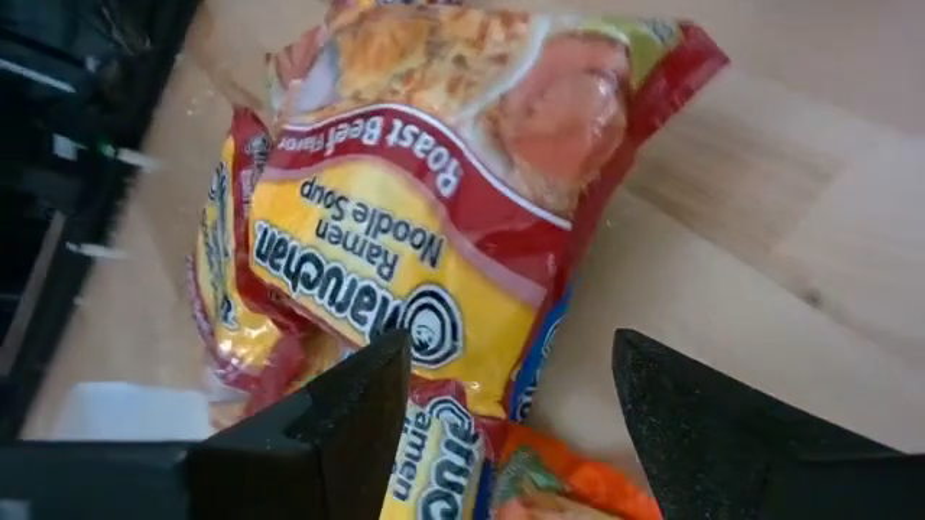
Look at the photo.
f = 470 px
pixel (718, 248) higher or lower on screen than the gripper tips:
higher
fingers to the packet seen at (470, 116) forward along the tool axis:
5 centimeters
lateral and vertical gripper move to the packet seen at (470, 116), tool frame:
1 centimeter left, 5 centimeters up
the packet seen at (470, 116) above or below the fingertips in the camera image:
above
